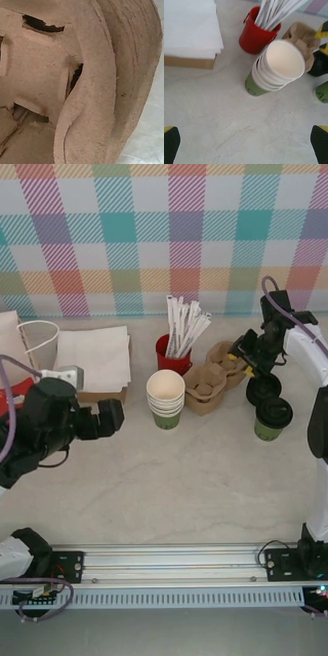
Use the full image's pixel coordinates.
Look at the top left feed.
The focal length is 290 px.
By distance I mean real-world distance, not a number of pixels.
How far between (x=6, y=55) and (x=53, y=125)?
4.2 cm

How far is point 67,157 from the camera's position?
9.1 cm

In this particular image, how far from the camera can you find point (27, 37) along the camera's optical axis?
0.13 m

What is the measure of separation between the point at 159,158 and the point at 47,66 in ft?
0.37

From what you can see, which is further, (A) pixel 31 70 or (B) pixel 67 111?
(A) pixel 31 70

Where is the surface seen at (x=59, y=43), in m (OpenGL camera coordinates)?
(-0.010, 0.017, -0.129)

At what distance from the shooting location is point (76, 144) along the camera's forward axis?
8.8cm

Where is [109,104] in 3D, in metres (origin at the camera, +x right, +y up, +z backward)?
(0.007, -0.006, -0.080)

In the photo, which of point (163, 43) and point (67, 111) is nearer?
point (67, 111)

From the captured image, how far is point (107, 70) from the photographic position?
0.256ft

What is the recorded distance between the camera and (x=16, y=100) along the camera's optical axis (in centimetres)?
14.7

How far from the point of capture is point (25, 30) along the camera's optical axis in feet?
0.43

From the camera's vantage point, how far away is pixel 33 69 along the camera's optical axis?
0.14 meters

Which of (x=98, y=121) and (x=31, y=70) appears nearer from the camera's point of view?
(x=98, y=121)

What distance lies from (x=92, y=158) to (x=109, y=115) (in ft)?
0.05

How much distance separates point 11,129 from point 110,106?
0.259 ft

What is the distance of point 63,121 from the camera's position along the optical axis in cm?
8.9
